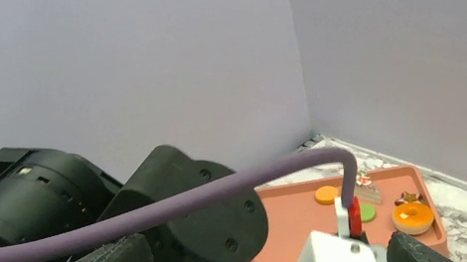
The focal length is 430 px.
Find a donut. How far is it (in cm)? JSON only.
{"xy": [411, 213], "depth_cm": 73.5}
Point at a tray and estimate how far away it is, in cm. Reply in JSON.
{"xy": [298, 216], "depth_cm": 82.5}
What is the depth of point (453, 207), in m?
0.797
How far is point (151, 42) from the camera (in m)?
0.755
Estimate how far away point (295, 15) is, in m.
0.944
